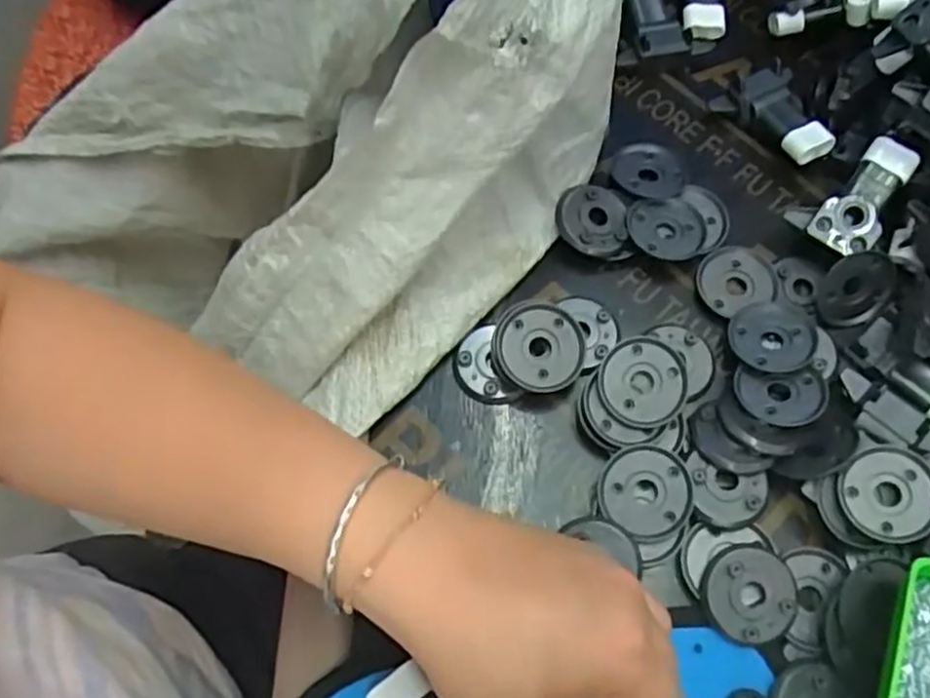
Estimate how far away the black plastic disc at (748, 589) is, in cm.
32.4
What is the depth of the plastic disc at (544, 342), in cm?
35.8
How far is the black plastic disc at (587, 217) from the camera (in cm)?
39.2
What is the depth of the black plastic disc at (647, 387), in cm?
35.2
